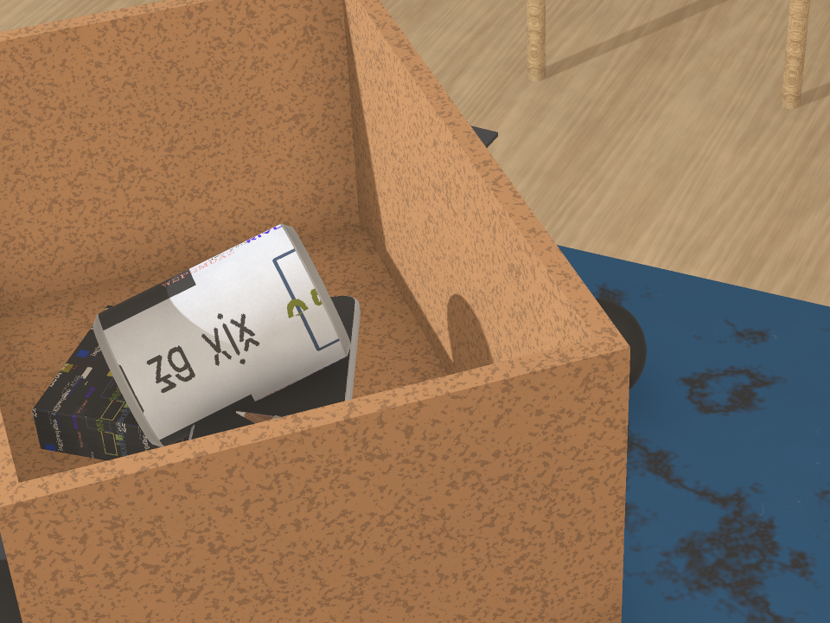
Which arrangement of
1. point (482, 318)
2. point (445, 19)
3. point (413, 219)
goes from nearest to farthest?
point (482, 318)
point (413, 219)
point (445, 19)

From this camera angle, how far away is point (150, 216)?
1.076m

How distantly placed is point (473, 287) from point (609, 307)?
9.0 cm

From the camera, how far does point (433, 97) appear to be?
91.5 cm

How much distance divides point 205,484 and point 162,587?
2.08 inches

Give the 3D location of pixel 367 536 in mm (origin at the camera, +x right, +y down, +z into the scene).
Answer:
(-20, 93, 759)

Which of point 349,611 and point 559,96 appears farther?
point 559,96

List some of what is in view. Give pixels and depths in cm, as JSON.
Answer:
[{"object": "can", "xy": [221, 335], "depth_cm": 87.7}]

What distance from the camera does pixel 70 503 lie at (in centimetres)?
69.7

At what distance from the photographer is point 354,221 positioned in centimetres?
112.6

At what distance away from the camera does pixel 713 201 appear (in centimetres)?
247.4

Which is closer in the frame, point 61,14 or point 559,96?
point 559,96

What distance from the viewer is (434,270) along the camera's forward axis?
97.9 centimetres

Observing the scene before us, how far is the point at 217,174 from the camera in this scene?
107.5cm

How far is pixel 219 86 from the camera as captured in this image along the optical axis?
1.042 meters

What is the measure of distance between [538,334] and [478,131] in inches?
15.98

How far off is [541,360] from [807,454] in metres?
0.261

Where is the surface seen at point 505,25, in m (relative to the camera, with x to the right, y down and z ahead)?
(0.143, -0.452, 2.897)
